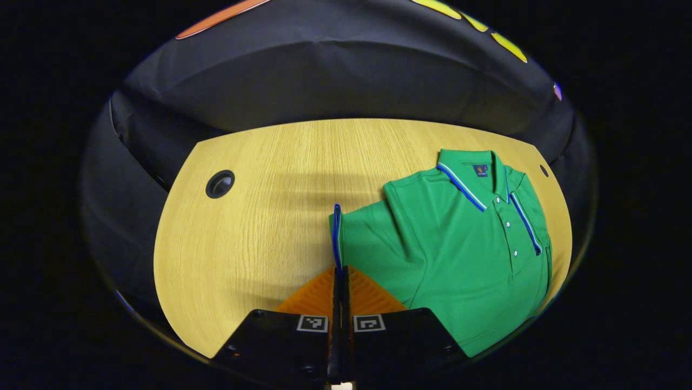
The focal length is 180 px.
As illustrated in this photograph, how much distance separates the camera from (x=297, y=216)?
0.19 meters

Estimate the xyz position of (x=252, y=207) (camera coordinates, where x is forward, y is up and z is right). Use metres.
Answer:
(0.193, -0.013, -0.114)

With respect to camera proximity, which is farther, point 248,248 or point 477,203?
point 477,203

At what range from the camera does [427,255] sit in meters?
0.16

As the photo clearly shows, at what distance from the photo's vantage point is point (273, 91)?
0.736 feet

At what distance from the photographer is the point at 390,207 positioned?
0.19 m

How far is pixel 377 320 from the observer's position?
0.06 meters

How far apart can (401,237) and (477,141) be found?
0.31m

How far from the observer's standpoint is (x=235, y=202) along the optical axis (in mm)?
197

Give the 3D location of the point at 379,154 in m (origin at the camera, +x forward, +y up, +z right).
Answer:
(0.243, 0.072, 0.050)

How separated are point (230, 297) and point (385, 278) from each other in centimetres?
16.9

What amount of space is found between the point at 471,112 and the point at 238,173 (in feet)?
1.59

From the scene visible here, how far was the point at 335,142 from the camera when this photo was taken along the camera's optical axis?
0.26 meters

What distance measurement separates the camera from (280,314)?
0.06 metres

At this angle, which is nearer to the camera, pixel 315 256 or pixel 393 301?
pixel 393 301

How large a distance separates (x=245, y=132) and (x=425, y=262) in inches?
15.05

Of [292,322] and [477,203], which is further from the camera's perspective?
[477,203]

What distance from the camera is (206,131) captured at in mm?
258

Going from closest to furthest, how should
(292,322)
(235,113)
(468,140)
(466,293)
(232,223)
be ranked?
(292,322)
(466,293)
(232,223)
(235,113)
(468,140)

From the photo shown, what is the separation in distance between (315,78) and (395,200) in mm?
247

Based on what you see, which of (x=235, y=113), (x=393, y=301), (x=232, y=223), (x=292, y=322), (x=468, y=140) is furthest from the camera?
(x=468, y=140)

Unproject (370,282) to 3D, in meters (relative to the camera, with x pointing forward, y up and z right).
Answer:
(0.113, -0.071, 0.019)

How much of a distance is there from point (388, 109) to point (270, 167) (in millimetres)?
244
